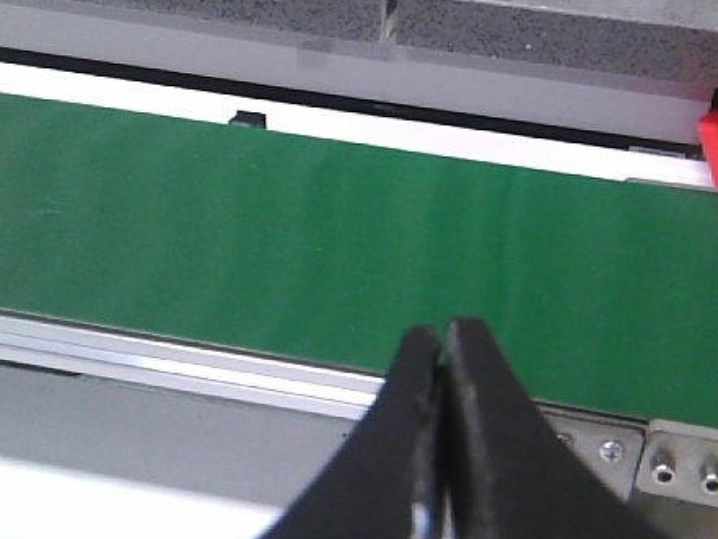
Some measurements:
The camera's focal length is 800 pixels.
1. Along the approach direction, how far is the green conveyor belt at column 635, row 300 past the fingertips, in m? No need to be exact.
It's 0.17m.
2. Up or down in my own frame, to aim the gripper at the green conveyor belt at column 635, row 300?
It's down.
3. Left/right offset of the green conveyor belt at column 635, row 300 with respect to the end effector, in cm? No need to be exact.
7cm right.
